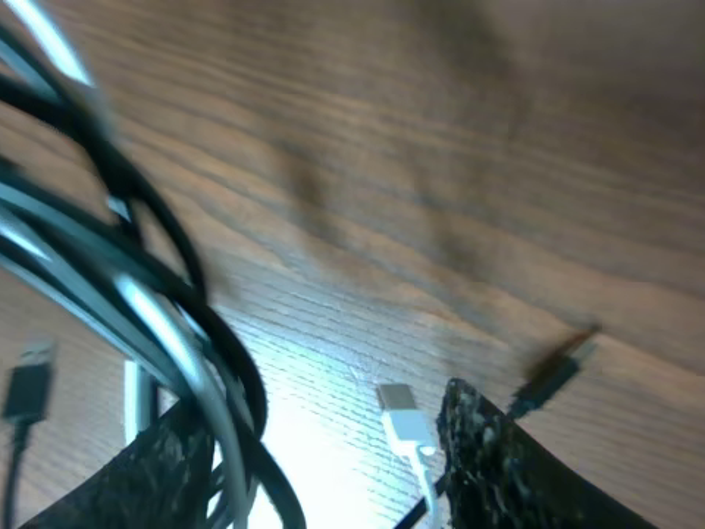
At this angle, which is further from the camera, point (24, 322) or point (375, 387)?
point (24, 322)

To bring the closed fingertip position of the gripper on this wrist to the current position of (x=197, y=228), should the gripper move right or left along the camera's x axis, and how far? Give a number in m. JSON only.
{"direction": "left", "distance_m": 0.074}

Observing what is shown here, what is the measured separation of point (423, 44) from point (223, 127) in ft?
0.345

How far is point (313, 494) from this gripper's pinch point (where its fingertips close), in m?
0.169

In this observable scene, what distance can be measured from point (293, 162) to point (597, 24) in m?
0.146

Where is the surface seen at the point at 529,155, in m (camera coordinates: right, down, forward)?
(0.078, -0.049, 0.217)

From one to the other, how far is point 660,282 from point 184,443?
0.207 meters

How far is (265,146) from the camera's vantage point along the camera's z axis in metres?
0.237

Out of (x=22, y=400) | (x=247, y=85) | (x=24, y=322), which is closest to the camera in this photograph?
(x=22, y=400)

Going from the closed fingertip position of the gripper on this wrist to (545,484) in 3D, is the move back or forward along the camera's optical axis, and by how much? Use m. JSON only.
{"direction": "back", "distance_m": 0.033}

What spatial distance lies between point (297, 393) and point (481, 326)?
0.313 ft

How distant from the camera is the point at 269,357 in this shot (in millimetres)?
242

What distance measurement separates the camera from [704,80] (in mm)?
205

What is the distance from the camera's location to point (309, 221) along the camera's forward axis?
235mm

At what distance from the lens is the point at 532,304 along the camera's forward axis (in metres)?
0.220

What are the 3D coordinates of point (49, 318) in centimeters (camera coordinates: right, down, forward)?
(-17.7, 3.1, 26.5)

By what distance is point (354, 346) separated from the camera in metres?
0.234

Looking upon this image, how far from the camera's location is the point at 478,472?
3.30 inches

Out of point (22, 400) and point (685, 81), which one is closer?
point (22, 400)

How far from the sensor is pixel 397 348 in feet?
0.757

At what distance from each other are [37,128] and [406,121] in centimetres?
21.0

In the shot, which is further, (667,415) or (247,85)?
(247,85)

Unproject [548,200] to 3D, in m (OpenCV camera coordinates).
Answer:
(0.086, -0.028, 0.216)

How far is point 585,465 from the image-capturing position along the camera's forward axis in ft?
0.719

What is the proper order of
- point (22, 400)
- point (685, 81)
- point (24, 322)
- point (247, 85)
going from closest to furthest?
1. point (22, 400)
2. point (685, 81)
3. point (247, 85)
4. point (24, 322)

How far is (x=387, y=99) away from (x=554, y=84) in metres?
0.073

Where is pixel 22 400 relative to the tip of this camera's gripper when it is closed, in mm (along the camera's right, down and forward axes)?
(-86, 4, 33)
